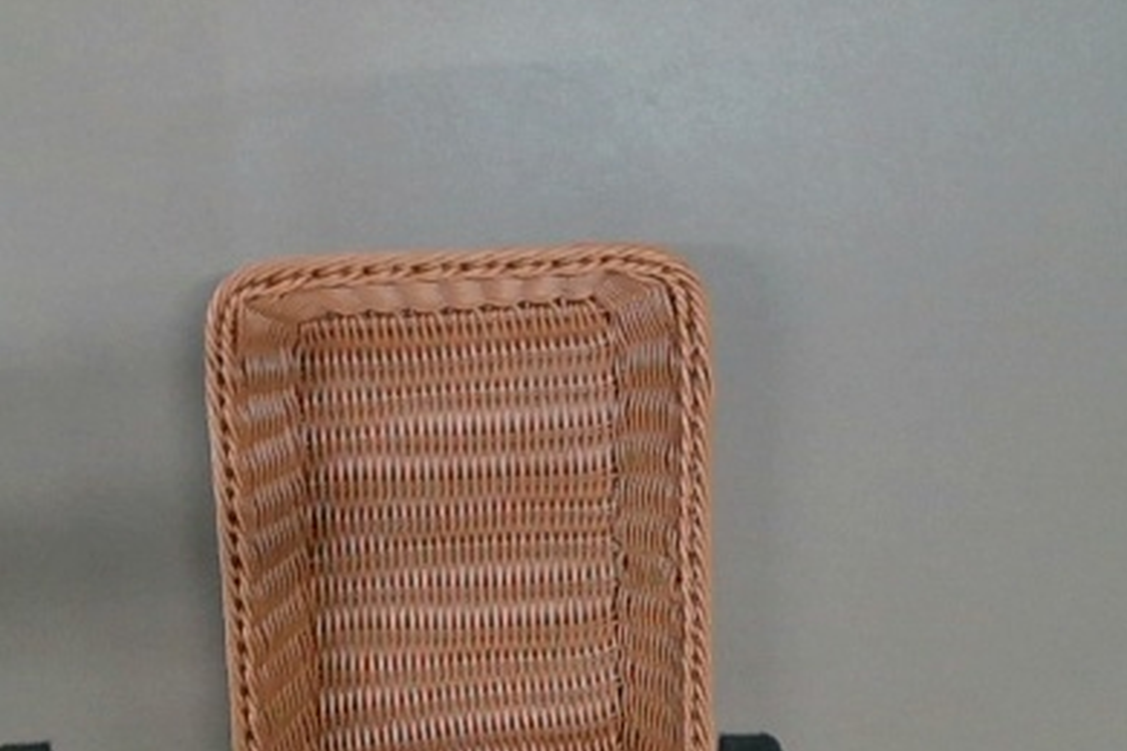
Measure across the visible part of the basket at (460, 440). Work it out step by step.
Physical size ≈ 23.9 cm
Edge pixels: (226, 587), (705, 566)
Apparent size = √((705 − 226)² + (587 − 566)²) = 479 px
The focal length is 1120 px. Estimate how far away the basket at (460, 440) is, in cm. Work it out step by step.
Depth = focal length × physical size / apparent size = 1120 × 23.9 / 479 = 55.9 cm
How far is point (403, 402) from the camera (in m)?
0.601
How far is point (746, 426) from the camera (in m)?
0.610
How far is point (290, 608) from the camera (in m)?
0.594
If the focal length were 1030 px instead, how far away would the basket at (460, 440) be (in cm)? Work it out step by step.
Depth = focal length × physical size / apparent size = 1030 × 23.9 / 479 = 51.4 cm
